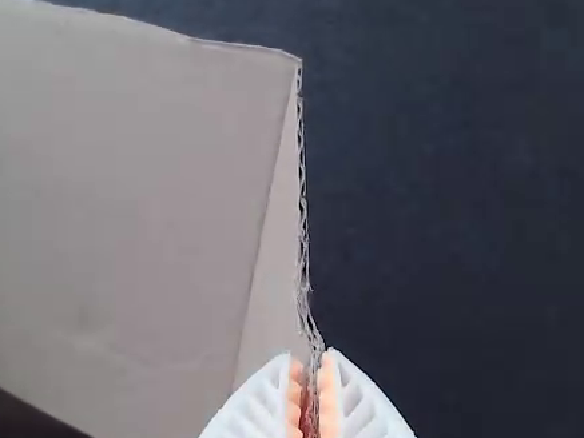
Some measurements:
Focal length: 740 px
What depth would a depth sensor at the camera report for the spot at (126, 417)? Use a full sentence. -> Measured from the camera, the spot at (126, 417) is 20.4 cm away.
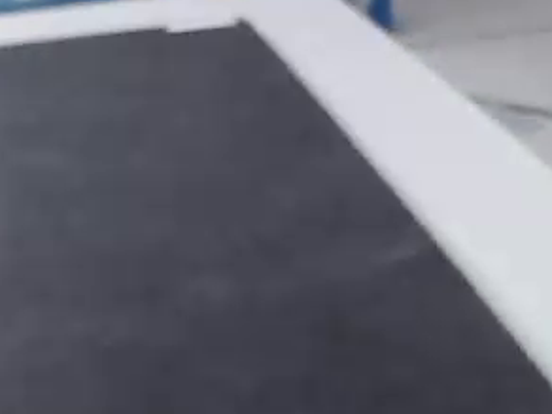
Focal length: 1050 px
What depth would a depth sensor at the camera report for the spot at (377, 205)? Use a full sentence. -> Measured from the camera, the spot at (377, 205) is 60.6 cm away.
